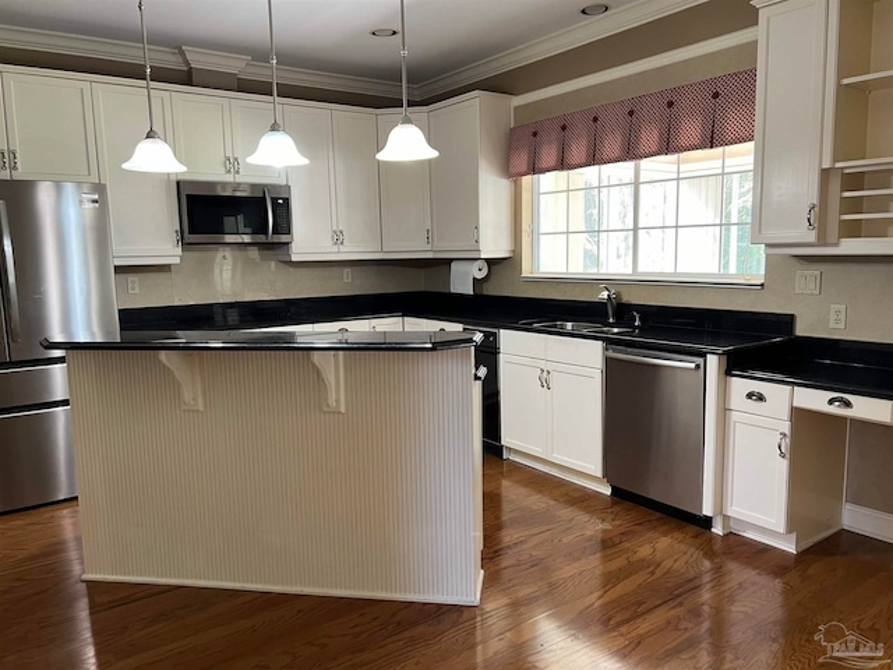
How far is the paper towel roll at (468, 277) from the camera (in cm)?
502.3
